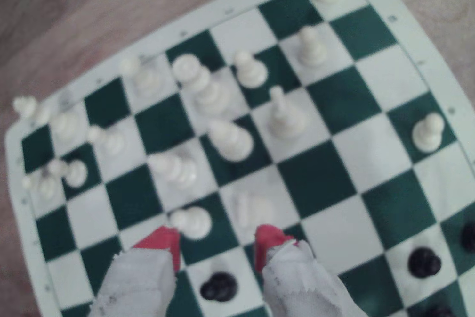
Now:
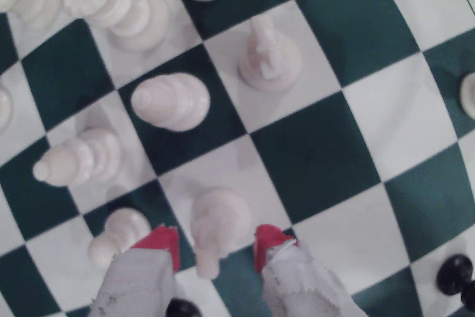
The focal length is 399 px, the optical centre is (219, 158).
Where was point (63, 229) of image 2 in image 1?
[150, 222]
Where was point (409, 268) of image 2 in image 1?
[383, 255]
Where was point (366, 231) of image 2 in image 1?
[348, 226]
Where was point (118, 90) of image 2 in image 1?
[198, 137]
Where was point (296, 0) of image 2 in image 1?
[305, 87]
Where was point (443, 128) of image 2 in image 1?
[401, 158]
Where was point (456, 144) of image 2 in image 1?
[411, 168]
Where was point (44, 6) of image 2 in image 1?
[154, 81]
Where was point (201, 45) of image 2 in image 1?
[249, 113]
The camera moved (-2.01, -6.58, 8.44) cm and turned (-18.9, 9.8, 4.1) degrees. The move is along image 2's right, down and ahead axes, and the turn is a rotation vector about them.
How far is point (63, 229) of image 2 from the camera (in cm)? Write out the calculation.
In image 1: (150, 222)
Lens distortion: too large to triangulate
Estimated depth ≈ 15.7 cm
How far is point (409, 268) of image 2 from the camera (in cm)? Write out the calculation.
In image 1: (383, 255)
Lens distortion: too large to triangulate
Estimated depth ≈ 13.9 cm
